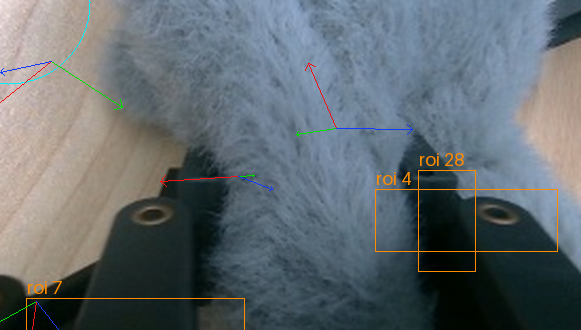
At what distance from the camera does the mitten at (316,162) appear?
3.3 inches
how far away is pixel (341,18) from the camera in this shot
3.5 inches
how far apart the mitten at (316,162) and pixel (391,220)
0.7 inches
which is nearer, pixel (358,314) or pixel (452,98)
pixel (358,314)
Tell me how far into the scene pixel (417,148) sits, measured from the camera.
3.7 inches
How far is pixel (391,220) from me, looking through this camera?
3.3 inches
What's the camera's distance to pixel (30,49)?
4.0 inches
